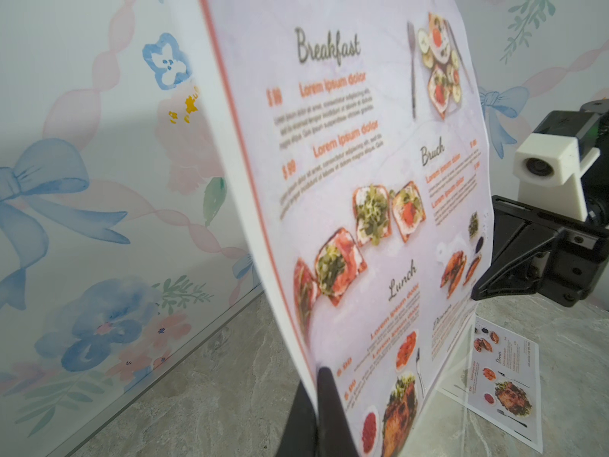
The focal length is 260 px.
Depth comparison between the spot at pixel (57, 361) and the spot at pixel (312, 259): which is farther?
Answer: The spot at pixel (57, 361).
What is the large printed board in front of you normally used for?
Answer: Choosing food to order
Now find how far the spot at pixel (220, 363) is from the sheet at (353, 178).
Answer: 0.522 m.
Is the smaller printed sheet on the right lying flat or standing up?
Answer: It is lying flat on the grey surface.
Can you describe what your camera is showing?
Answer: A large printed menu with food pictures is held up at an angle near a black and white gripper, with a smaller printed sheet on a grey surface and a pastel wall of flowers and bows behind.
Distance from camera to the spot at pixel (21, 239) minus distance to the sheet at (353, 178): what is it?
Answer: 0.209 m.
Estimate the camera's range to the spot at pixel (82, 143).
Answer: 0.320 m.
